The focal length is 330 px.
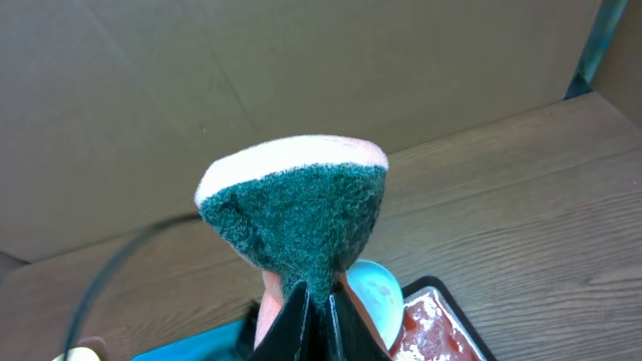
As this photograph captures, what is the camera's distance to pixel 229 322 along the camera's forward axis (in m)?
0.647

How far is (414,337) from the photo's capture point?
52.7cm

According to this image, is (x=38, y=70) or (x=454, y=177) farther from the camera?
(x=454, y=177)

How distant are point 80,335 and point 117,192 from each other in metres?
0.335

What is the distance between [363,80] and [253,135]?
25.6 centimetres

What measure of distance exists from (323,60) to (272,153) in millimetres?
539

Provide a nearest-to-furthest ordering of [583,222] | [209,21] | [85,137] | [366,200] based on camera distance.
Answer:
[366,200]
[209,21]
[583,222]
[85,137]

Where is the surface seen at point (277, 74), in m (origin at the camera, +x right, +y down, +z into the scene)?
(-0.075, -0.191, 0.596)

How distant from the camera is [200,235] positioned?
810mm

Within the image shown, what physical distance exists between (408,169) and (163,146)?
540mm

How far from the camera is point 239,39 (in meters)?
0.539

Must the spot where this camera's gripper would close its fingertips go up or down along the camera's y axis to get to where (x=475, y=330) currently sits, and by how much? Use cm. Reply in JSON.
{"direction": "down", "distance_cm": 19.4}

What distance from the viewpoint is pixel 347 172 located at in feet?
0.272

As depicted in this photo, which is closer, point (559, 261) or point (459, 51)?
point (559, 261)

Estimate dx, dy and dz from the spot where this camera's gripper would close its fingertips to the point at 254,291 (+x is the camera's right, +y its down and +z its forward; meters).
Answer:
(-0.132, 0.199, 0.578)

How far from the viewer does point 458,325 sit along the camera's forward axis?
518 millimetres

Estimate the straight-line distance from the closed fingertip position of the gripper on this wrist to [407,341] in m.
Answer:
0.511

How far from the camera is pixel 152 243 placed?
84.2cm

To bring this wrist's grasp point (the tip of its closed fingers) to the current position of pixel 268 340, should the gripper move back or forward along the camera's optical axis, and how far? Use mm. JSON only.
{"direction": "back", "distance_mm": 34}

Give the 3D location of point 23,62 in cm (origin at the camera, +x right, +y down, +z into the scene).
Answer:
(-47.9, -18.9, 52.4)

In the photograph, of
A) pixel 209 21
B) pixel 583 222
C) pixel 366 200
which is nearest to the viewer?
pixel 366 200

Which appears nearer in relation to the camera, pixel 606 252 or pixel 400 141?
pixel 606 252

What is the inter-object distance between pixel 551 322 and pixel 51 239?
1.149 m

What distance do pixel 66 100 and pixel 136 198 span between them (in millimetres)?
283

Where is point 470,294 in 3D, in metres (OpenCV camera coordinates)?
(0.258, 0.196, 0.546)

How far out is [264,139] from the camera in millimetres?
707

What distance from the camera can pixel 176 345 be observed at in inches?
25.45
